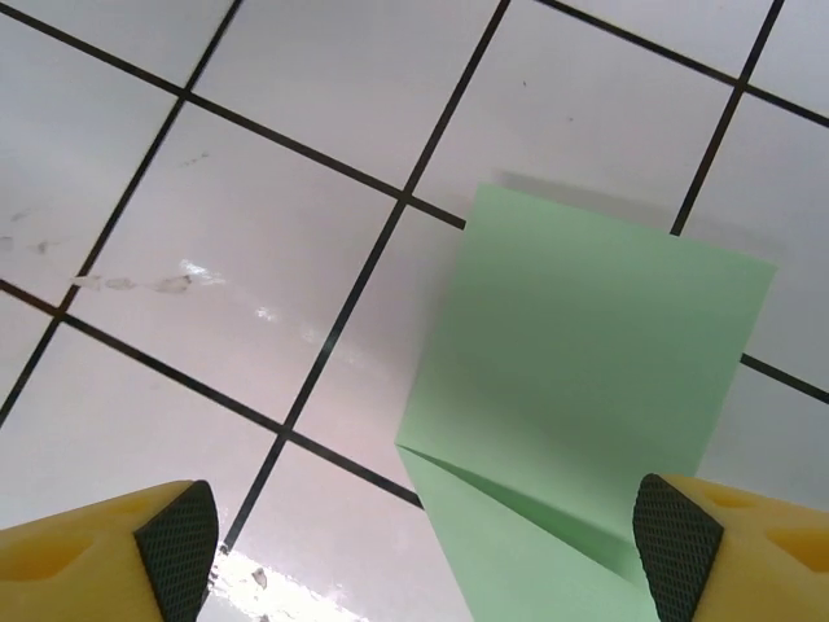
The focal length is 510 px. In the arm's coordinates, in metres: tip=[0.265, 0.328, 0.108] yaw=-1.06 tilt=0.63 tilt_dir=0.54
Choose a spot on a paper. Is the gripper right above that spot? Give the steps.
Paper: at (588, 340)
Spot straight below the gripper: (430, 453)
Gap right in the image ≈ 0.059 m
Gap up in the image ≈ 0.040 m
Image right, in the arm's axes = (cos(yaw), sin(yaw)) = (cos(-1.06), sin(-1.06)) = (0.489, -0.872)
Image up, in the arm's axes = (-sin(yaw), cos(yaw)) = (0.872, 0.489)
Move = gap right · image right + gap up · image up = 0.059 · (0.489, -0.872) + 0.040 · (0.872, 0.489) = (0.064, -0.032) m
Target = tip + move = (0.265, 0.328) + (0.064, -0.032) = (0.329, 0.296) m
Length of the move = √(0.064² + (-0.032)²) = 0.072 m
Lined up (within 0.02 m)? 0.072 ≥ 0.02, so no
